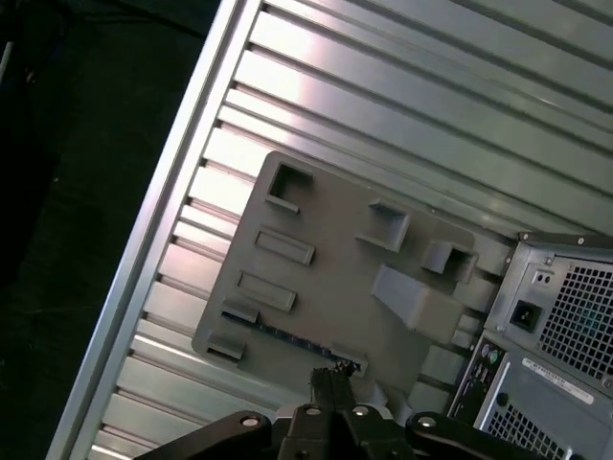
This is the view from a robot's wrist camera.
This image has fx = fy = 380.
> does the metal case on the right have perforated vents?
yes, it does
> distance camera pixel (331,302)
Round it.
36 centimeters.
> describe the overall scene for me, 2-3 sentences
A grey plate with raised holders and pockets sits at an angle on a ribbed metal surface, with a thin dark strip lying across it near the gripper. A metal computer-style case with vent holes and a power socket is on the right. Beyond the surface's edge on the left it's mostly dark floor.
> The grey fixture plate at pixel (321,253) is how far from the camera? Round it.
36 centimeters.
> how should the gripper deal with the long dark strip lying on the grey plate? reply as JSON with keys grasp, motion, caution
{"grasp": "pinch lightly across its narrow width", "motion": "lift straight up off the plate before moving sideways", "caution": "it may be fragile, so keep force low and don't bend it or knock the raised holders at its ends"}
